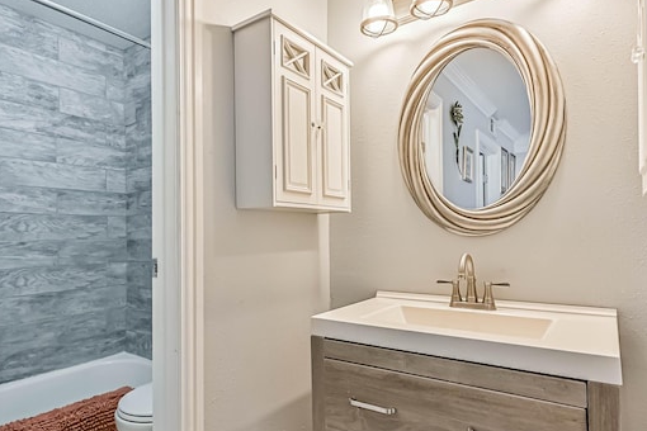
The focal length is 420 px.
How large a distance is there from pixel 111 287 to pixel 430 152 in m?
2.19

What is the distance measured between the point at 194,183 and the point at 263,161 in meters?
0.23

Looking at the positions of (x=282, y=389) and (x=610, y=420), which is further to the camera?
(x=282, y=389)

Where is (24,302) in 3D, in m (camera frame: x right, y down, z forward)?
(-1.69, 0.49, 2.24)

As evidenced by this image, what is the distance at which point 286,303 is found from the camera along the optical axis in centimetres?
166

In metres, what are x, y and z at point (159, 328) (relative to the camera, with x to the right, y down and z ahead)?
(-0.51, 0.35, 1.24)

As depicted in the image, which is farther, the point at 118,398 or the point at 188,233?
the point at 118,398

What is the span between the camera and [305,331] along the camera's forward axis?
1777 millimetres

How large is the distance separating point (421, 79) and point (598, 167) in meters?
0.71

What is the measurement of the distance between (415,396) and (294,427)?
761mm

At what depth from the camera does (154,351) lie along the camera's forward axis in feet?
4.14

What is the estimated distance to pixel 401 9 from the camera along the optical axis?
5.93 feet

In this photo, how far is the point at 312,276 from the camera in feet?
6.04

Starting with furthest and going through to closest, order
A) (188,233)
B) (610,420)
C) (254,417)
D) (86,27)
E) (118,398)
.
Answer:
(86,27) → (118,398) → (254,417) → (188,233) → (610,420)

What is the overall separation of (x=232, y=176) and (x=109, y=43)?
196 centimetres

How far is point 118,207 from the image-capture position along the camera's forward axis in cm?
275

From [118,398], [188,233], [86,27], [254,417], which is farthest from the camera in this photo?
[86,27]

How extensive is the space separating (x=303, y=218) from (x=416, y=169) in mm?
505

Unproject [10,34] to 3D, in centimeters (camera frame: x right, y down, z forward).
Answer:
(-174, -101, 226)

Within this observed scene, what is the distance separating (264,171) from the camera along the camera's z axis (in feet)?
4.47

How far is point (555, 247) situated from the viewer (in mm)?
1499

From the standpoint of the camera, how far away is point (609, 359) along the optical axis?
0.93 meters

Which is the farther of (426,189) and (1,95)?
(1,95)
